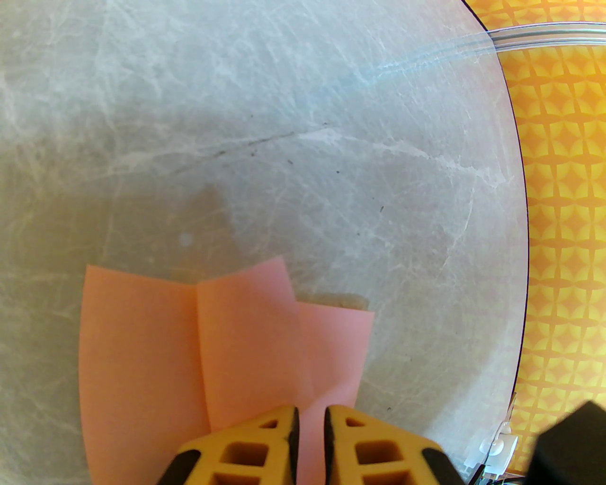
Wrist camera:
1. In this picture, how far from the camera is the partly folded pale-pink paper plane @ (142,341)? Roughly is fine.
7 centimeters.
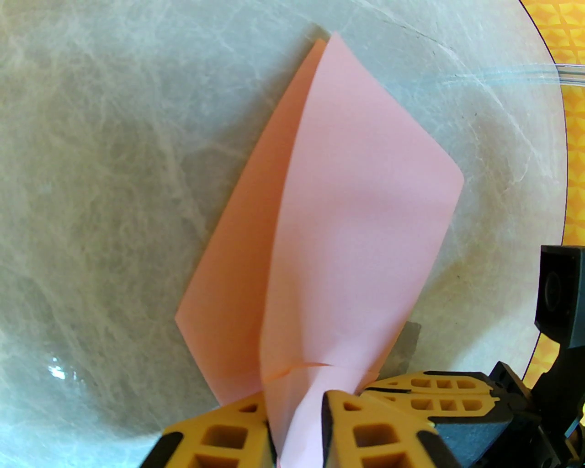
2. In this picture, how far from the camera is the pink sheet @ (356,205)? Roughly is fine.
10 centimeters.
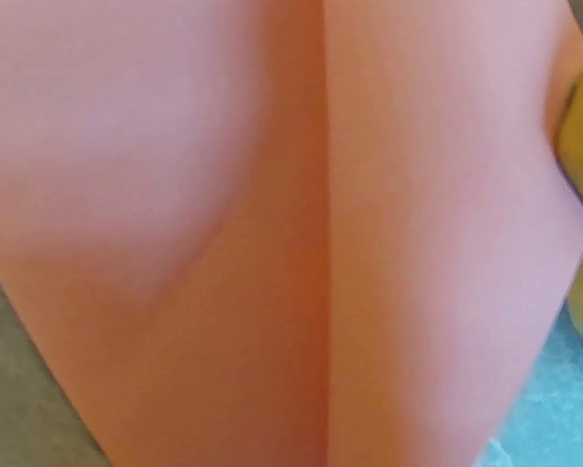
3. In this picture, how far from the camera is the pink paper @ (236,181)? Roughly is fine.
9 centimeters.
